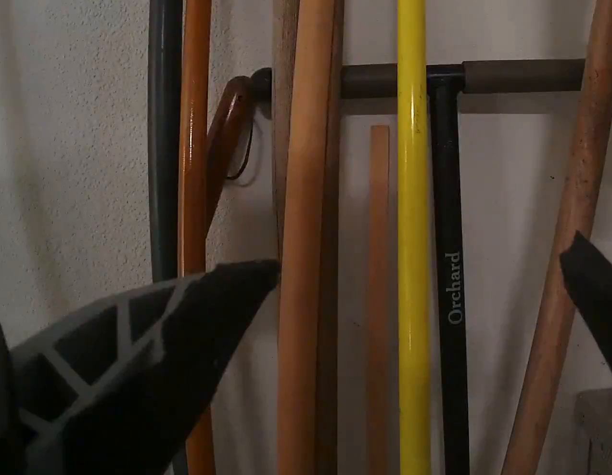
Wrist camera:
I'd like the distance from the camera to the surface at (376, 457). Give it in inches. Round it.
Approximately 19 inches.

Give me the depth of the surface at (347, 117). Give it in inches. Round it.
The surface at (347, 117) sits about 20 inches away.

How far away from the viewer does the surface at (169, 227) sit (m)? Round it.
0.44 metres from the camera.

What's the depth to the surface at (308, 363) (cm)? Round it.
It's about 40 centimetres away.

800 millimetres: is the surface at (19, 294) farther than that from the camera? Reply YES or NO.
NO

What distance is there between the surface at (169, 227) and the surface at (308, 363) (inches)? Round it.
Roughly 7 inches in a straight line.

